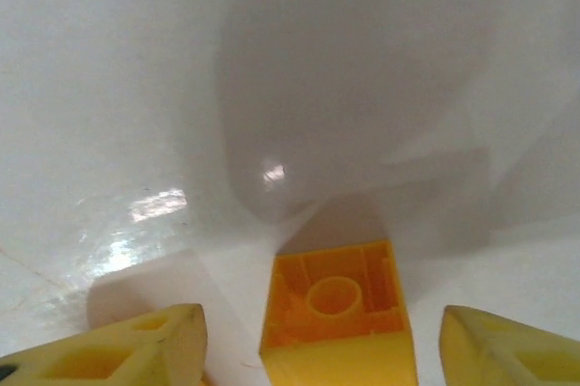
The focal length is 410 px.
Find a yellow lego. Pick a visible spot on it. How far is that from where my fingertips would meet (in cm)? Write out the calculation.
Where the fingertips would meet: pixel (325, 325), depth ≈ 9.4 cm
Yellow lego: pixel (336, 351), depth ≈ 8.5 cm
Ahead = object depth − fingertip depth = 8.5 − 9.4 = -0.9 cm
Right of the fingertips ≈ 0.2 cm
Down from the fingertips ≈ 0.2 cm
Straight-line distance = √(ahead² + right² + down²) = √((-0.9)² + 0.2² + 0.2²) = 0.9 cm
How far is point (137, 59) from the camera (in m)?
0.085
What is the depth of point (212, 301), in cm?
11.8
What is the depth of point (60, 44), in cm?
8.3
